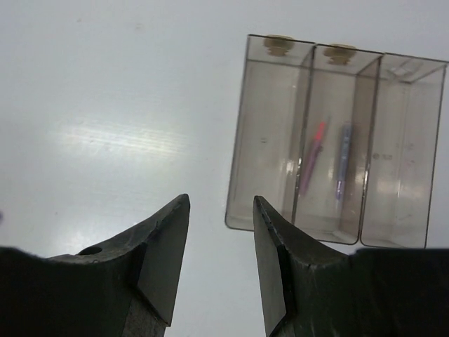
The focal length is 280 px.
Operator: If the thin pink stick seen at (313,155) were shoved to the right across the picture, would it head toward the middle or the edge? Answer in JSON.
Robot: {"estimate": "the edge"}
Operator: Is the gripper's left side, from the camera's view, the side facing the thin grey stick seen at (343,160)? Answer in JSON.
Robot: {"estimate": "no"}
